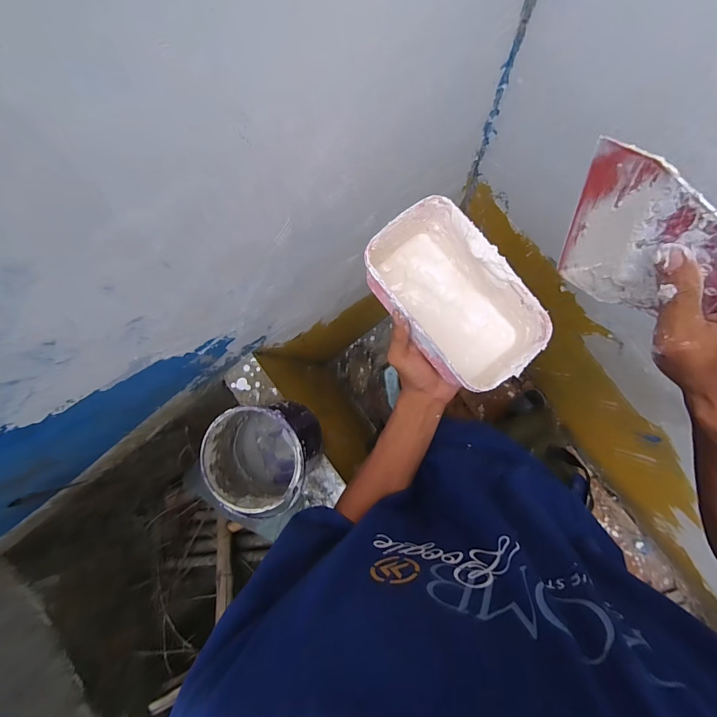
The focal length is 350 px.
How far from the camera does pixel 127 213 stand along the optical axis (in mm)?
316

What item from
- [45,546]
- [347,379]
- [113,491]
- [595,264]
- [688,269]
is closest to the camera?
[688,269]

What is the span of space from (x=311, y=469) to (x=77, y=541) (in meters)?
0.804

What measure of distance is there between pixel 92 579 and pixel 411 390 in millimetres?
1210

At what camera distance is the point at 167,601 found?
1109 millimetres

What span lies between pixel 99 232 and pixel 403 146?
1.373 feet

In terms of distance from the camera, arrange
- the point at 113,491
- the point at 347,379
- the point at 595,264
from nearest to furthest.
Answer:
1. the point at 595,264
2. the point at 113,491
3. the point at 347,379

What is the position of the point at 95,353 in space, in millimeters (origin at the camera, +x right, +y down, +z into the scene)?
(-341, -7, 458)

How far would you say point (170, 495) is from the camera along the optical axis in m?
1.340

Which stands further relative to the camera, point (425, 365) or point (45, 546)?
point (45, 546)

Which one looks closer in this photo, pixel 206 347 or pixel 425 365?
pixel 425 365

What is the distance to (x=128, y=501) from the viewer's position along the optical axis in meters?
1.172

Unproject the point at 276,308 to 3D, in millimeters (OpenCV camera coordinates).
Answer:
(-163, -100, 705)

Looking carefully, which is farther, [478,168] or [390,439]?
[478,168]

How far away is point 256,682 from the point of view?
204 millimetres

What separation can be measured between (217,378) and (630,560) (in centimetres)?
174.9

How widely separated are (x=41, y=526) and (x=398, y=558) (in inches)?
41.48

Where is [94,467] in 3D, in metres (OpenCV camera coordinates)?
(-0.589, 0.242, 0.786)

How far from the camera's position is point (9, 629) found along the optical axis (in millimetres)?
854

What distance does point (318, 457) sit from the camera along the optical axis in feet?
2.474

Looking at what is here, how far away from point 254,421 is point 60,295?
47.8 centimetres

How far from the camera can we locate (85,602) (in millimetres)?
975

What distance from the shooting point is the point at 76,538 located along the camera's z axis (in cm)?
102.6
